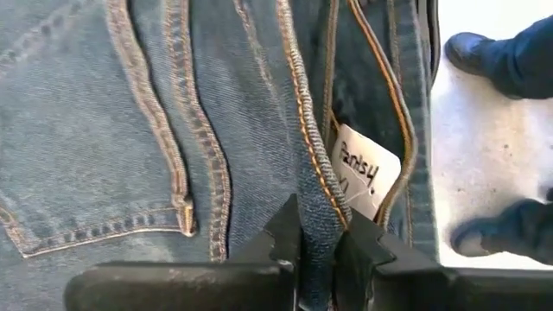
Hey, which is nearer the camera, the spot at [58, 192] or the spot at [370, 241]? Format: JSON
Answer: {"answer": "spot at [370, 241]"}
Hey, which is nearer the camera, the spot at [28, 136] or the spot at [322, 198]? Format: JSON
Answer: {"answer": "spot at [322, 198]"}
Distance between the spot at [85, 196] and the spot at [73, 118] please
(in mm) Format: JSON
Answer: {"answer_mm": 56}
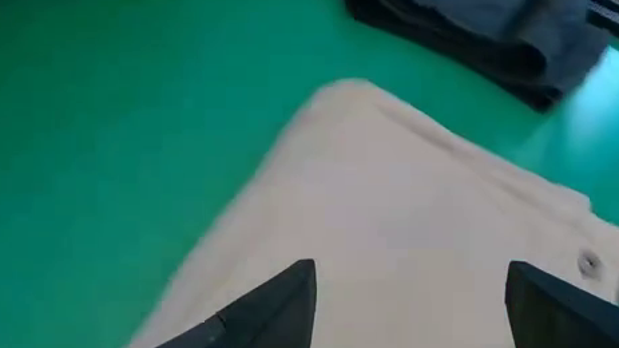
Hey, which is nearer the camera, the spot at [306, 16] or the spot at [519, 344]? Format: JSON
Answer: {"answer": "spot at [519, 344]"}
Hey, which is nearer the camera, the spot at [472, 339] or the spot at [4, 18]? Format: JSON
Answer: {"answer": "spot at [472, 339]"}
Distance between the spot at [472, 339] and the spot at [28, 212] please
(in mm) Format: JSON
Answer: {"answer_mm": 285}
